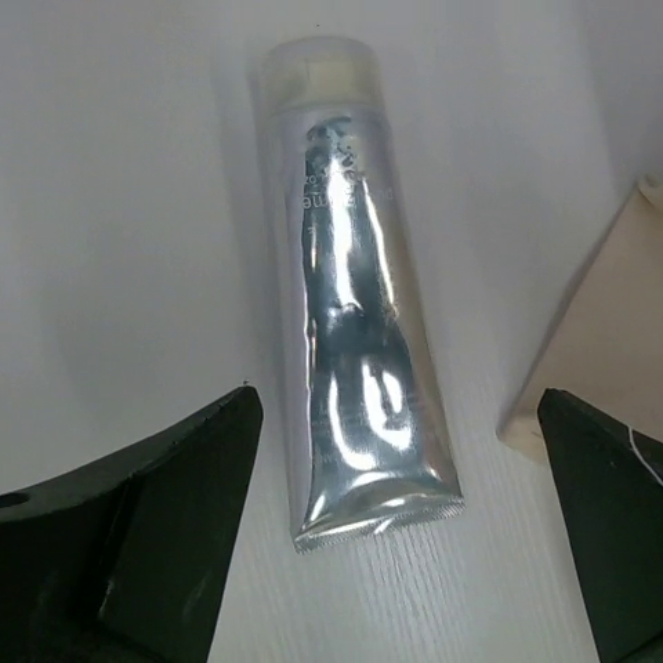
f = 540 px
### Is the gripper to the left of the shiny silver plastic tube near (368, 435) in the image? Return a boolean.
false

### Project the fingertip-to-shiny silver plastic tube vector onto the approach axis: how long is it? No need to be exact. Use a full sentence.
To be level with the shiny silver plastic tube, the gripper must still advance 29 mm.

